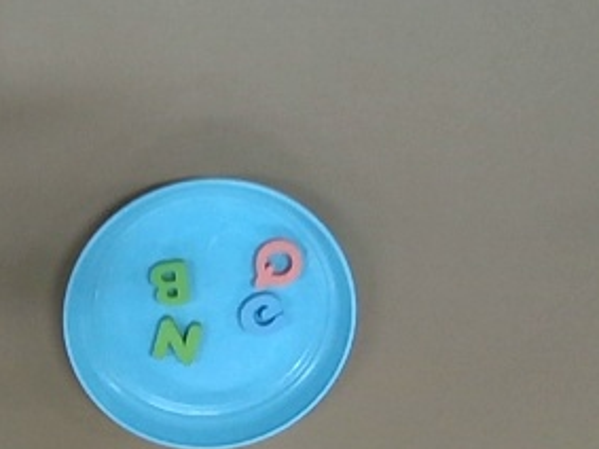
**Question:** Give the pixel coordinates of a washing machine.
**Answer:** not found

